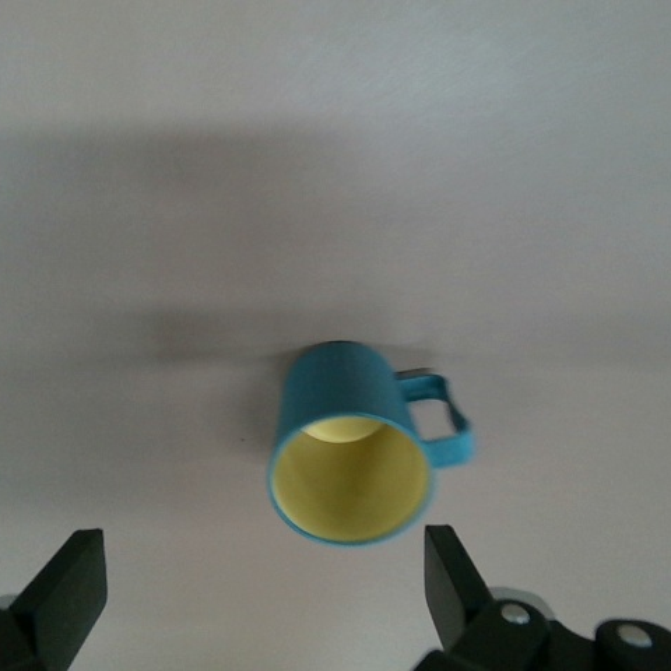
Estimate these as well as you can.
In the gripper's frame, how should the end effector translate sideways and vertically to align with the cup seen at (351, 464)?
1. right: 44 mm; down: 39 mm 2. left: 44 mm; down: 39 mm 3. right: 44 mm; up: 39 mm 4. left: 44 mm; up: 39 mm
1

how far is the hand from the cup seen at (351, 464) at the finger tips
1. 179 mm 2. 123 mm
1

